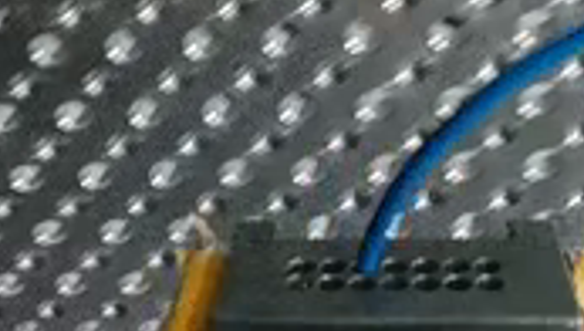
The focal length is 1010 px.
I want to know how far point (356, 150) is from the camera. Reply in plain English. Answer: From the lens, point (356, 150) is about 0.259 m away.
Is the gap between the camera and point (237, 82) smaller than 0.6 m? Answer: Yes
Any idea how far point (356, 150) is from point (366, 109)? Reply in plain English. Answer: The estimated distance from point (366, 109) to point (356, 150) is 0.013 m.
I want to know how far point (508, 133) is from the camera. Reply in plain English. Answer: From the lens, point (508, 133) is about 0.248 m away.
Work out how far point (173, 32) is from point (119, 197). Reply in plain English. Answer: The segment joining point (173, 32) and point (119, 197) has a length of 0.058 m.
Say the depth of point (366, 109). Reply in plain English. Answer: The distance between the lens and point (366, 109) is 0.251 m.
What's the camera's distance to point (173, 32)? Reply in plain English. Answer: From where the picture was taken, point (173, 32) is about 0.248 m away.
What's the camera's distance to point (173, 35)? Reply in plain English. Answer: Looking through the camera, point (173, 35) is about 0.249 m away.
